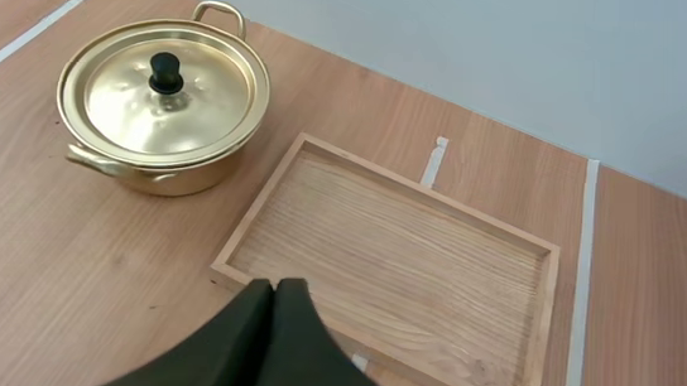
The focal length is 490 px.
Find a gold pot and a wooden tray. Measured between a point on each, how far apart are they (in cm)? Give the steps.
Gold pot: pixel (162, 99), depth ≈ 39.4 cm
Wooden tray: pixel (437, 289), depth ≈ 40.9 cm
Difference across the image ≈ 27.5 cm
Depth difference = 40.9 - 39.4 = 1.5 cm
Straight-line distance = √(difference across the image² + depth difference²) = √(27.5² + 1.5²) = 27.5 cm
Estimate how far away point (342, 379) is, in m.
0.070
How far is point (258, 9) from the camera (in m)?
0.573
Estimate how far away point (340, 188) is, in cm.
45.3
